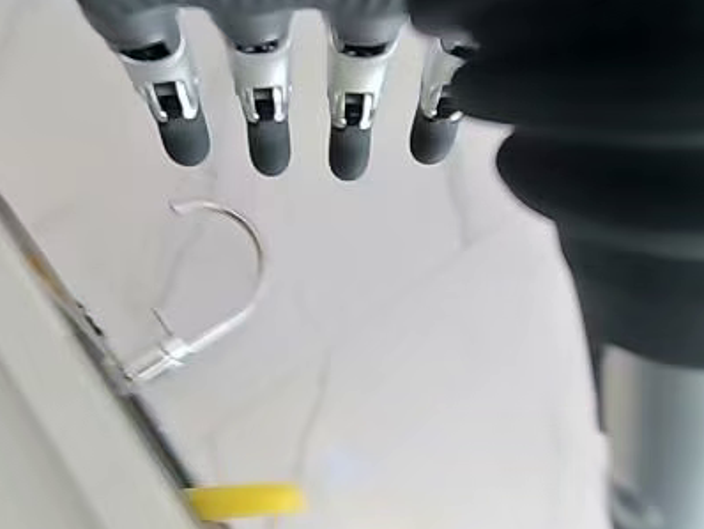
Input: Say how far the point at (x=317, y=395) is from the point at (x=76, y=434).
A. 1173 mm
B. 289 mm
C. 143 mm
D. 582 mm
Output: D. 582 mm
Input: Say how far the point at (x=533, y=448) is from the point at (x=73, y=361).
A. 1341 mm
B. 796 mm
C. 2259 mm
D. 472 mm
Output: B. 796 mm
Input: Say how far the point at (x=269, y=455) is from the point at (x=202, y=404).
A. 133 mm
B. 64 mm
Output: A. 133 mm
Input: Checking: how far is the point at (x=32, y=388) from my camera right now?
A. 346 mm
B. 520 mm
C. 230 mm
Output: A. 346 mm
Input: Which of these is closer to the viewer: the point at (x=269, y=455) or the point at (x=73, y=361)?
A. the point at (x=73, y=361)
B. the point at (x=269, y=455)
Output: A. the point at (x=73, y=361)
